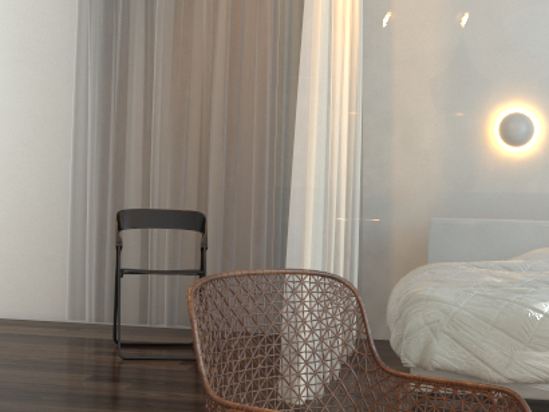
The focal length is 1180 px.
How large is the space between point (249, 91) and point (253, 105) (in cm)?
8

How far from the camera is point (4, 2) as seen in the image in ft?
24.8

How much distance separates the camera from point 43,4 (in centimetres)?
752

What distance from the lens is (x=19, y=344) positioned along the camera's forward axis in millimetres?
6494

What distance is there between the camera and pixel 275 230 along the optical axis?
13.0 ft

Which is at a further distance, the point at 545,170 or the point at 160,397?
the point at 160,397

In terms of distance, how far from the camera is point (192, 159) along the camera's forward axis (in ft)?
23.2

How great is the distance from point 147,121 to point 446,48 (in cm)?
347

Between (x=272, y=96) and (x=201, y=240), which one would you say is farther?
(x=272, y=96)

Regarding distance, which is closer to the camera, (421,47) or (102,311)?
(421,47)

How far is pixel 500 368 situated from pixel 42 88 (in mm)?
4480

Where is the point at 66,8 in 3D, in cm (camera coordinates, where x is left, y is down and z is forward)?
(133, -126, 750)

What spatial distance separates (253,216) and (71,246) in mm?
1157

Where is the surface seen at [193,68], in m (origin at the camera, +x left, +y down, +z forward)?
(0.49, -0.82, 7.04)

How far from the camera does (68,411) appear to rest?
4.73 metres

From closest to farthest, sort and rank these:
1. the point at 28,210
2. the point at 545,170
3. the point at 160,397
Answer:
the point at 545,170, the point at 160,397, the point at 28,210

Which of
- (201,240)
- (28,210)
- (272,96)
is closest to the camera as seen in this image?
(201,240)

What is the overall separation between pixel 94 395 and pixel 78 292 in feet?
7.11

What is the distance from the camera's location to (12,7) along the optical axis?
7558mm

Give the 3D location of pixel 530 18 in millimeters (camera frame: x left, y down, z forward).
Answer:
(-809, -596, 3819)

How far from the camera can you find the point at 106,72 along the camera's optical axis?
7.08 m

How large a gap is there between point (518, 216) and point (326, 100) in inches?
28.4

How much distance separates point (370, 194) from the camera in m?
3.91
